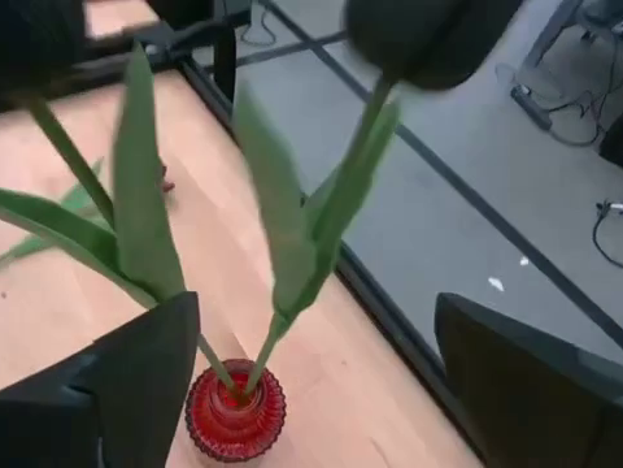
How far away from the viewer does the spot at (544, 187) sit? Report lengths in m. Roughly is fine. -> 1.83
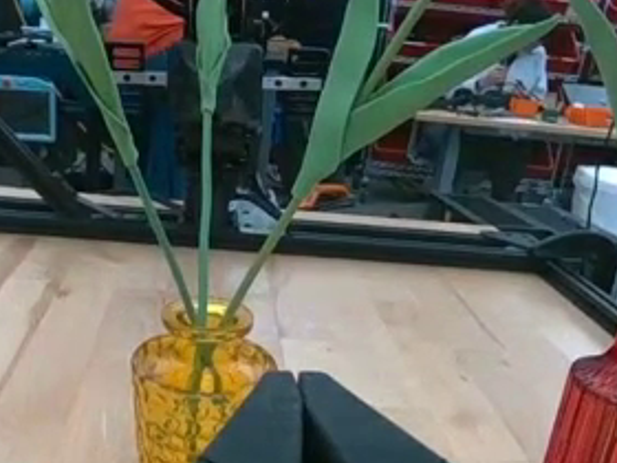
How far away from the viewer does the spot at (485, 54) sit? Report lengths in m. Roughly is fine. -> 0.28
